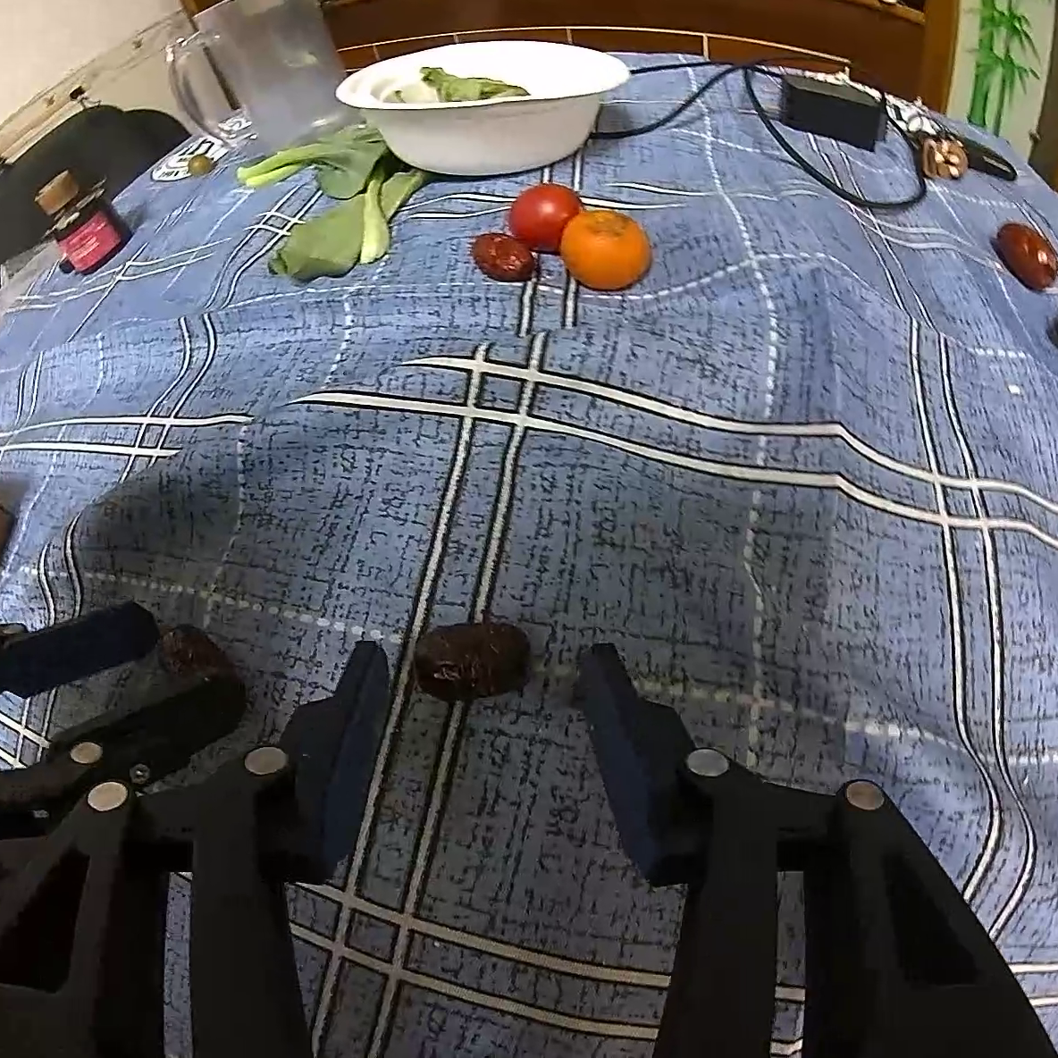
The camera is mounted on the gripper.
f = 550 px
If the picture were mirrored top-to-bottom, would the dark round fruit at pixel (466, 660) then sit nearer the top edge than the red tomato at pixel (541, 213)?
yes
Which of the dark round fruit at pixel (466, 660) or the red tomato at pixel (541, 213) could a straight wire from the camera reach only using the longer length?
the red tomato
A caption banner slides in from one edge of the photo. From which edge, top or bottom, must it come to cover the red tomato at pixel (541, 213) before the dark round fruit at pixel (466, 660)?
top
